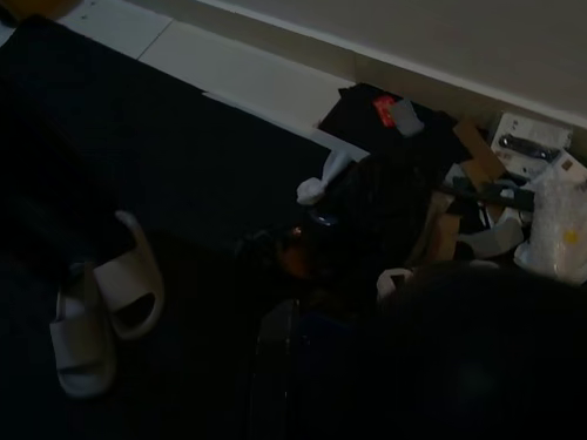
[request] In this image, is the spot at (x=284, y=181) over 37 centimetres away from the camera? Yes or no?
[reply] yes
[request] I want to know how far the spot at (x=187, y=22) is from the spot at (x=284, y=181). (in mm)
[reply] 459 millimetres
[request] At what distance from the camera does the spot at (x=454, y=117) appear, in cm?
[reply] 74.8 centimetres
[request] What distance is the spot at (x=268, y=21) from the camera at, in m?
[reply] 0.845 metres
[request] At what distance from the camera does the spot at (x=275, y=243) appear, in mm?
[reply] 662 millimetres
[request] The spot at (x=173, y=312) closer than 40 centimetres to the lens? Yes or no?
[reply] no
